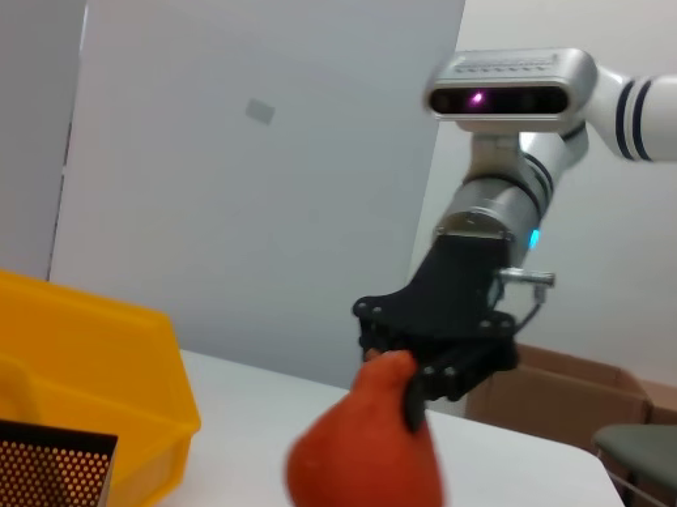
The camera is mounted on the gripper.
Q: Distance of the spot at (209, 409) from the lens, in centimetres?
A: 67.6 cm, roughly.
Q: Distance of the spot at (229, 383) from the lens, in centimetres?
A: 75.5 cm, roughly.
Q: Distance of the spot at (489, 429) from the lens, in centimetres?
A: 78.1 cm, roughly.
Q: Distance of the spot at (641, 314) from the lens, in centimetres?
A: 295.0 cm, roughly.
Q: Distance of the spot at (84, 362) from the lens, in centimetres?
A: 48.9 cm, roughly.
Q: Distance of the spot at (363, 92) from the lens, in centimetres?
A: 88.4 cm, roughly.
